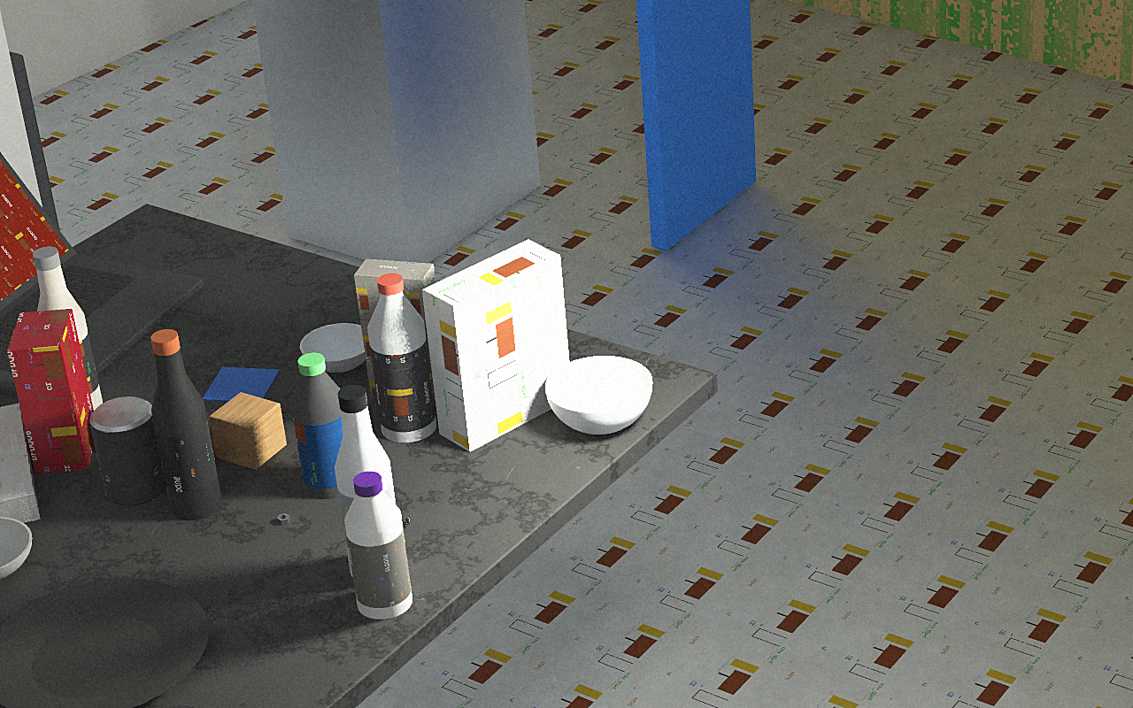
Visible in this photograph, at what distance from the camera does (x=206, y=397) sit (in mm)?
2888

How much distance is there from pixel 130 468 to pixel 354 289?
1.766 ft

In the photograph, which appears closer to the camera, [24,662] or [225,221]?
[24,662]

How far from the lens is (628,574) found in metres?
3.660

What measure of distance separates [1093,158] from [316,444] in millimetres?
2597

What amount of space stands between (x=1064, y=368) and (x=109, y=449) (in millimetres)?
2017

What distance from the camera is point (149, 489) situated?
268.9 centimetres

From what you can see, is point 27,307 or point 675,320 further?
point 675,320

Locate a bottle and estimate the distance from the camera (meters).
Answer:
(377, 550), 2.427 meters

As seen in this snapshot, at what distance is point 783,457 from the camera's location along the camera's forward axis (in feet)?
12.835

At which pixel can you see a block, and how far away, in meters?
[248,430], 2.713 meters

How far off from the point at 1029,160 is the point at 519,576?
1704mm

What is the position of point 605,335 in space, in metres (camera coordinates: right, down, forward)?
(0.074, -0.034, 4.306)

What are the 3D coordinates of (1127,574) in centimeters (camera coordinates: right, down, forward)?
(87.0, 34.2, 356.5)

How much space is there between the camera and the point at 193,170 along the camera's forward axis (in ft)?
16.565

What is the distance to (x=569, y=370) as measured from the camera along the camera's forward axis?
2799 millimetres

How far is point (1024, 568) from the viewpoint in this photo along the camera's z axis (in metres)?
3.598

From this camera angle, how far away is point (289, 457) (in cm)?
276.1

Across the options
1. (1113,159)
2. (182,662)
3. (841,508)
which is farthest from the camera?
(1113,159)
